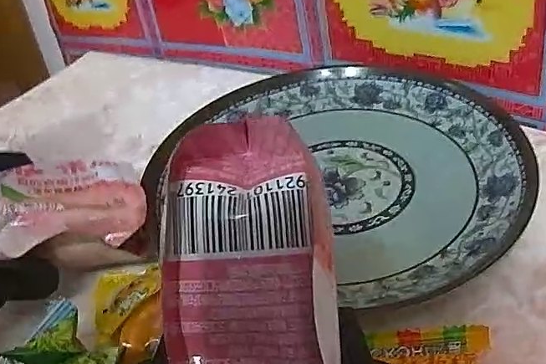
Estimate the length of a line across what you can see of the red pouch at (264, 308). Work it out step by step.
Physical size ≈ 3.0 cm
Edges: (165, 314), (336, 305)
Apparent size = √((336 − 165)² + (314 − 305)²) = 171 px
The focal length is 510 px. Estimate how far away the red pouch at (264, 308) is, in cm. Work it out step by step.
Depth = focal length × physical size ÷ apparent size = 510 × 3.0 ÷ 171 = 8.9 cm
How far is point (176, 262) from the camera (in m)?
0.089
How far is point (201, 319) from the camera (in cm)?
8.7
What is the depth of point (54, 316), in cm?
16.3
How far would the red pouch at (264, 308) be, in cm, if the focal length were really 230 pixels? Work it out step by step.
Depth = focal length × physical size ÷ apparent size = 230 × 3.0 ÷ 171 = 4.0 cm
